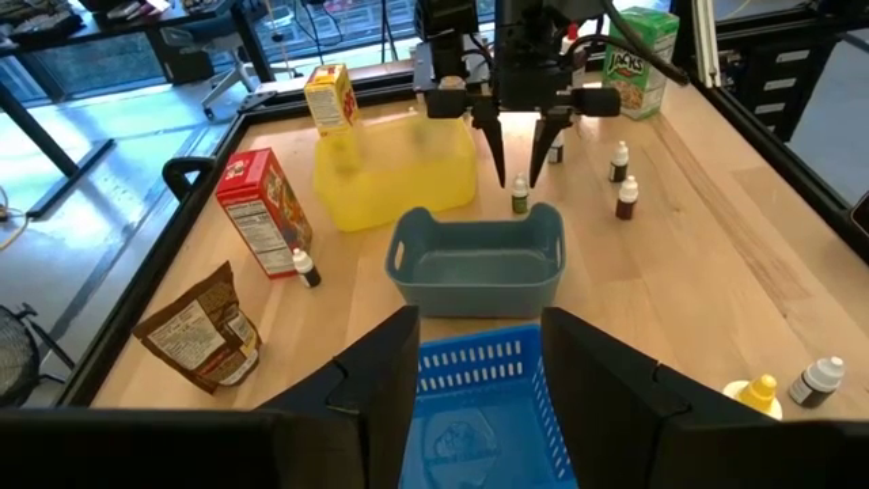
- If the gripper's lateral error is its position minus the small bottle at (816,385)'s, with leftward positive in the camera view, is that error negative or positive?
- Positive
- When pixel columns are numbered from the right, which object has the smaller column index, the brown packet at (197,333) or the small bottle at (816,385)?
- The small bottle
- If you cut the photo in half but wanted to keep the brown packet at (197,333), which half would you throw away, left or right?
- Right
